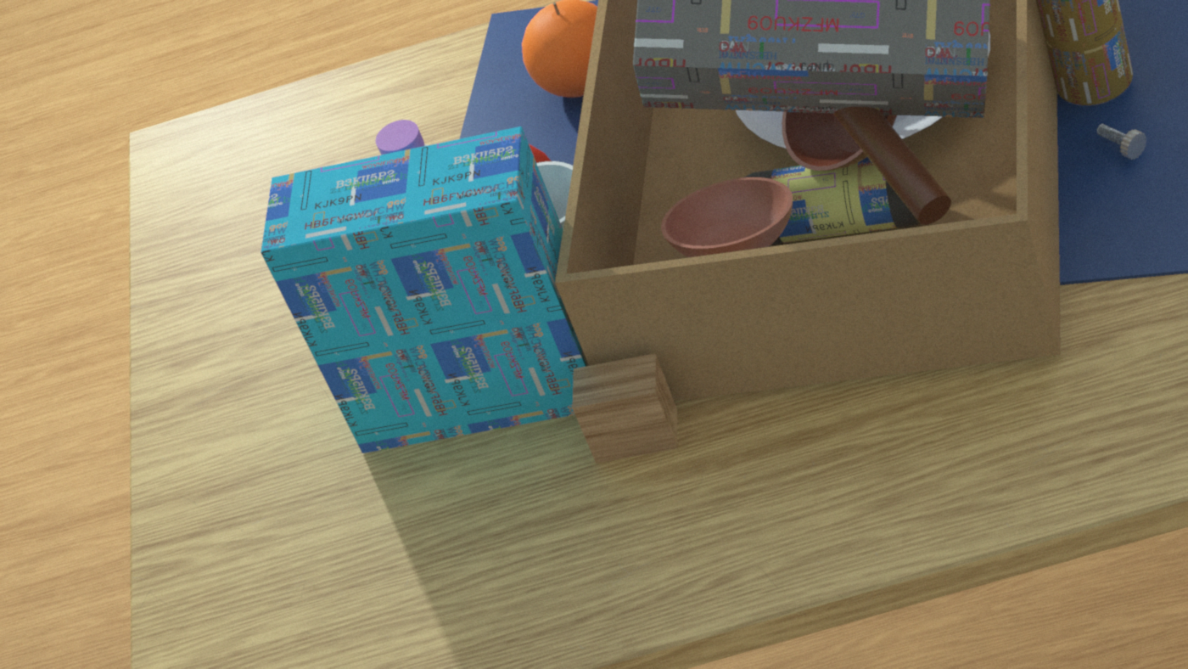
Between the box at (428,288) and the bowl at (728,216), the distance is 0.22 m.
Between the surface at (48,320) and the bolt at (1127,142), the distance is 1.54 m.
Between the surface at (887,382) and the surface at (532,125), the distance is 0.41 m.
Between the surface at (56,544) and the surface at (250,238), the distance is 0.84 m.
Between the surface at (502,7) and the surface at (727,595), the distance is 1.62 m.
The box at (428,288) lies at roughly 1.83 m from the camera.
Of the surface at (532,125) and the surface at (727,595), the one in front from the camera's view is the surface at (727,595).
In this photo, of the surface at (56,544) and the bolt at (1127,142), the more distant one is the surface at (56,544).
